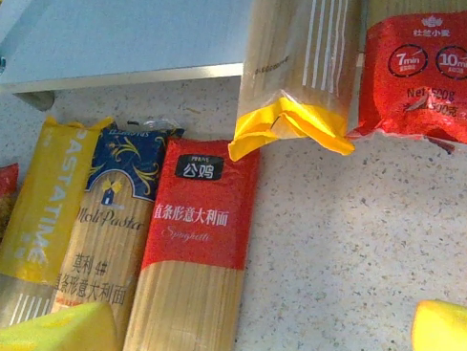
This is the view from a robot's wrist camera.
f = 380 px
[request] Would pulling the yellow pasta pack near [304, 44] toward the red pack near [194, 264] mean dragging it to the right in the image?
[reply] No
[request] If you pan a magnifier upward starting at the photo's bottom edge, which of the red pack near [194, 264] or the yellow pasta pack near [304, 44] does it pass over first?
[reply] The red pack
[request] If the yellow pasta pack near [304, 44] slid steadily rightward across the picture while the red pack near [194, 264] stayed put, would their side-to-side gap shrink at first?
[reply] No
